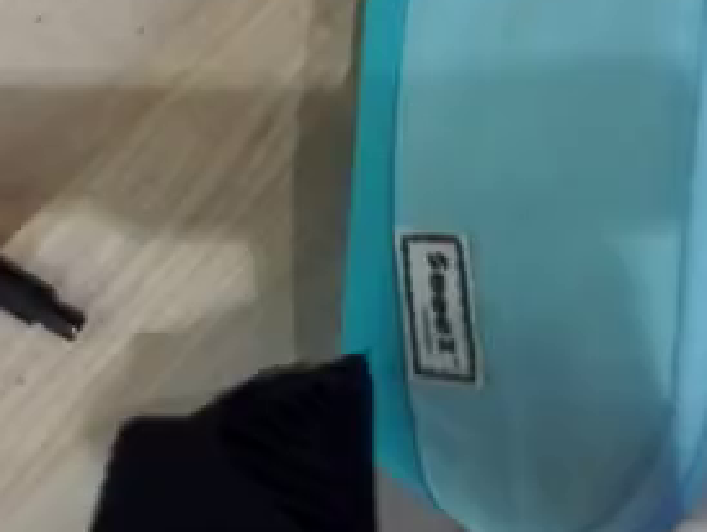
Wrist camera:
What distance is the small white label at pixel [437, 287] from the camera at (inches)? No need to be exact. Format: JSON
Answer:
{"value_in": 8}
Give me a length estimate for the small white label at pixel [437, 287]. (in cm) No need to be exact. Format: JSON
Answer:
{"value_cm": 3}
